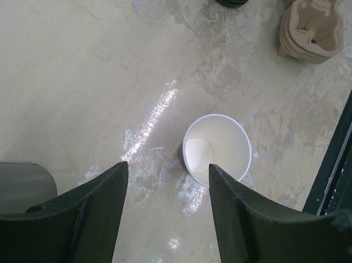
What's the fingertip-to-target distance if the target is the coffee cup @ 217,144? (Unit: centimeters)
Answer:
21.3 cm
